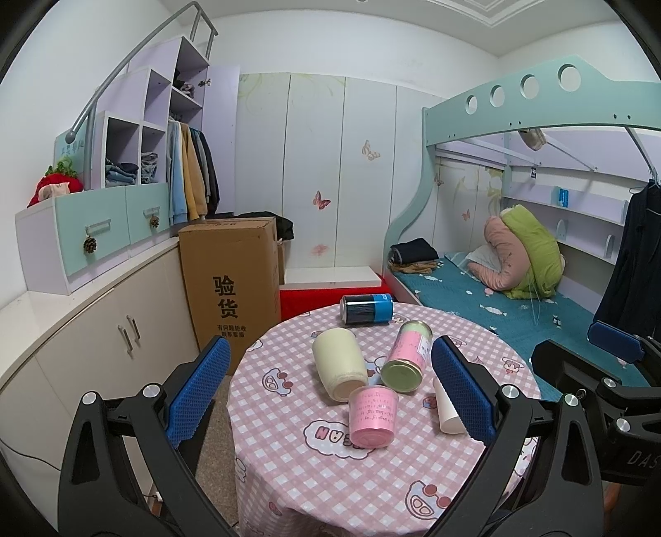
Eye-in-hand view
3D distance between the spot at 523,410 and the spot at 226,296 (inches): 47.9
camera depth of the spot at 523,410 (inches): 2.1
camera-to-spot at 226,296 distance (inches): 44.5
